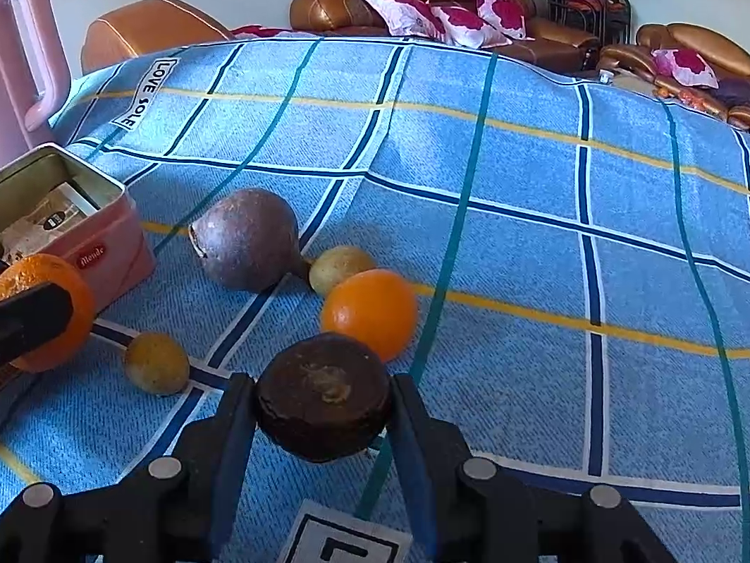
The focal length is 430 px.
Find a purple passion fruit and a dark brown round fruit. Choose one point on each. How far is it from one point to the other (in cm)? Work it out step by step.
Purple passion fruit: pixel (248, 238), depth ≈ 17.8 cm
Dark brown round fruit: pixel (323, 398), depth ≈ 10.4 cm
Offset in the image plane ≈ 5.4 cm
Depth offset = 17.8 - 10.4 = 7.4 cm
Distance = sqrt(offset in the image plane^2 + depth offset^2) = sqrt(5.4^2 + 7.4^2) = 9.2 cm
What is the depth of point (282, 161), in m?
0.296
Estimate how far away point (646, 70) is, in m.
2.072
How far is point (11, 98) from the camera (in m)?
0.311
